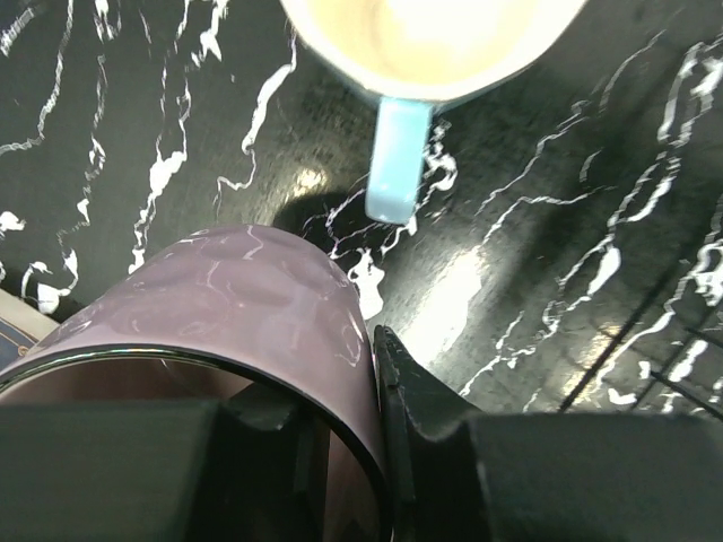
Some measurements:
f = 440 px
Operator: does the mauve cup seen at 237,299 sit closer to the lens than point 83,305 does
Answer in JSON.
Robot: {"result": true}
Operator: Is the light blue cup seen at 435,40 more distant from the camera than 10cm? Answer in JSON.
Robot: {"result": true}
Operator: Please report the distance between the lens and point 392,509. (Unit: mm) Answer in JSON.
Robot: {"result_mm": 93}
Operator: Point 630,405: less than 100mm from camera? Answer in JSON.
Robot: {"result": false}
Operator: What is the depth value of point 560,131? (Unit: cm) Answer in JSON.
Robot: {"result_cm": 21.6}
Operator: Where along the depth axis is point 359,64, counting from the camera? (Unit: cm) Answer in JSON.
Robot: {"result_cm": 11.3}
